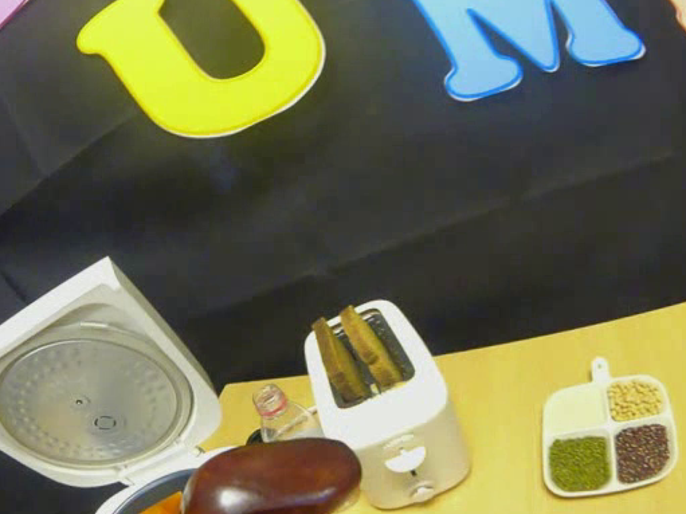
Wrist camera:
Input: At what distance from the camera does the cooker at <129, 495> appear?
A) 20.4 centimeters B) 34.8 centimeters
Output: B) 34.8 centimeters
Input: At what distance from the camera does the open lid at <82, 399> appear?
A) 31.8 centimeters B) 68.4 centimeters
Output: A) 31.8 centimeters
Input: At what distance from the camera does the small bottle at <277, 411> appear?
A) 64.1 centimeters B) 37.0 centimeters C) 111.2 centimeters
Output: B) 37.0 centimeters
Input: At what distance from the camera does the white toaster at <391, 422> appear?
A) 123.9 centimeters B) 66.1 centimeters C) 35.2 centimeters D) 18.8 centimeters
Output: C) 35.2 centimeters
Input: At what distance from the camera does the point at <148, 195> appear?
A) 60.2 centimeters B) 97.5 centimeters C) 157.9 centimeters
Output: A) 60.2 centimeters
